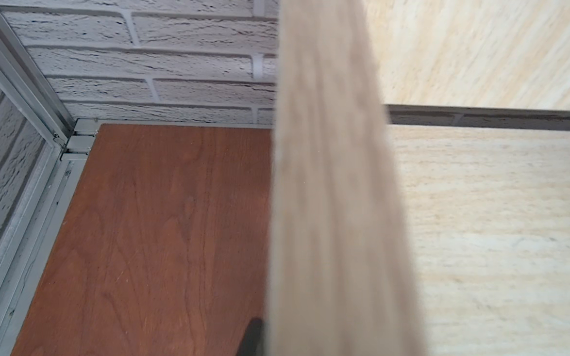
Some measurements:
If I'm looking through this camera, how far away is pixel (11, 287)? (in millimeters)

413

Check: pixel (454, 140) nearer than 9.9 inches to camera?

Yep.

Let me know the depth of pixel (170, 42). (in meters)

0.380

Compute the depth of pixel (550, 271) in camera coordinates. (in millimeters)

125

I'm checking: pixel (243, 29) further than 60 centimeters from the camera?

Nope.

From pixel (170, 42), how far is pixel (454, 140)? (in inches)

13.6

